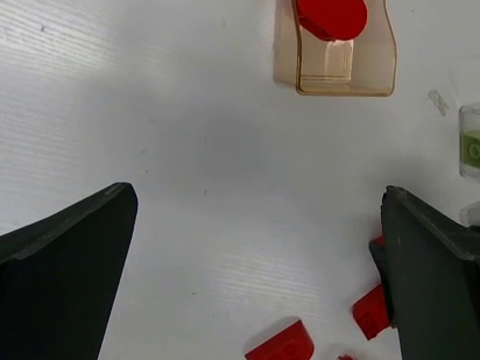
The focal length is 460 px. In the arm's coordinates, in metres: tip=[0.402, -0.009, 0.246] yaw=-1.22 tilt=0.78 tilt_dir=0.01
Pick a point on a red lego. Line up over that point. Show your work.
Red lego: pixel (281, 355)
Going straight down, the gripper lands at: (171, 122)
Offset right in the picture ≈ 0.092 m
Offset up in the picture ≈ -0.217 m
Picture right, in the arm's axes = (cos(yaw), sin(yaw)) = (cos(-1.22), sin(-1.22)) = (0.344, -0.939)
Picture up, in the arm's axes = (-sin(yaw), cos(yaw)) = (0.939, 0.344)
Move = offset right × picture right + offset up × picture up = 0.092 × (0.344, -0.939) + (-0.217) × (0.939, 0.344) = (-0.172, -0.161) m
New position = tip + move = (0.402, -0.009) + (-0.172, -0.161) = (0.230, -0.170) m
Distance to move = √((-0.172)² + (-0.161)²) = 0.236 m
Lined up before moving (within 0.02 m)? 0.236 ≥ 0.02, so no
